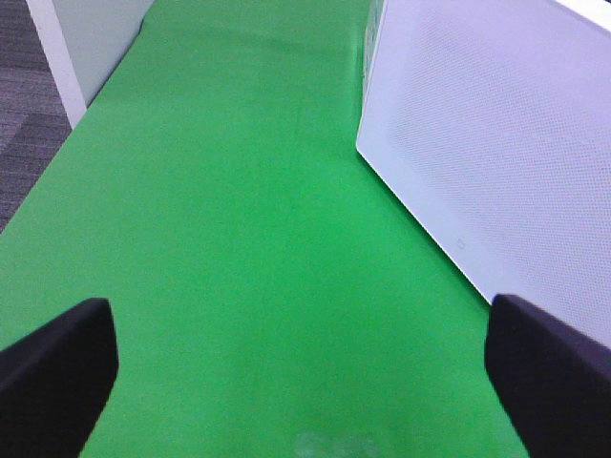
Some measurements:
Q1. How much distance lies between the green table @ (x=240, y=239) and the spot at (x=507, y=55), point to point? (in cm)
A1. about 27.9 centimetres

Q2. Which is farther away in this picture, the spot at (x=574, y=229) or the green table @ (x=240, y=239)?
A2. the green table @ (x=240, y=239)

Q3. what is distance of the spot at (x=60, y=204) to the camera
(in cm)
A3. about 48.2 centimetres

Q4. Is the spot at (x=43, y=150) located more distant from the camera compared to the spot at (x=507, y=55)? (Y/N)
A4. Y

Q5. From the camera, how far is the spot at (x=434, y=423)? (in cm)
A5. about 35.6 centimetres

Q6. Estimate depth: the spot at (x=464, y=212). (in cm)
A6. about 40.8 centimetres

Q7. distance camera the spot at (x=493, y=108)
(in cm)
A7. about 34.2 centimetres

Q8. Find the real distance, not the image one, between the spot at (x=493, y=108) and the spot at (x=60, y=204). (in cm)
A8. about 41.4 centimetres

